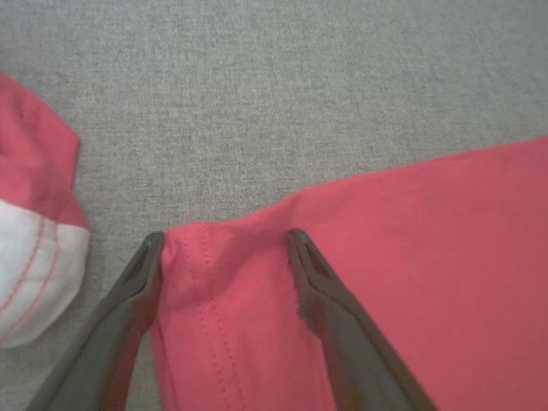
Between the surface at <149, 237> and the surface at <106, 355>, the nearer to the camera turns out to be the surface at <106, 355>.
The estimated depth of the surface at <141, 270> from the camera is three inches.
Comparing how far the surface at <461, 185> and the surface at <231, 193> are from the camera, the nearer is the surface at <231, 193>.
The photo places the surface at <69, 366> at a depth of two inches.
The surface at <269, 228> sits four inches from the camera.
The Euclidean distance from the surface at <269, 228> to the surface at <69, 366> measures three inches.
